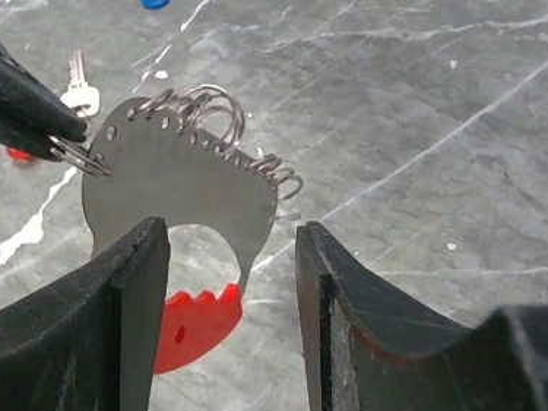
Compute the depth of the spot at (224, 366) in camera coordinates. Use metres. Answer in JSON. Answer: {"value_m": 0.299}
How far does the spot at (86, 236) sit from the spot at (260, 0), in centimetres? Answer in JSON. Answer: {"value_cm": 18.4}
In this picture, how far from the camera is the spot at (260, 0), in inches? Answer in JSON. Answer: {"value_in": 14.4}
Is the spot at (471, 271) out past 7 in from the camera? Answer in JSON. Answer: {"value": true}
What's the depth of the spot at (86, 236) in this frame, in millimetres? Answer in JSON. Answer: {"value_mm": 333}
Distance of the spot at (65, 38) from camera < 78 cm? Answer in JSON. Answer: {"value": true}
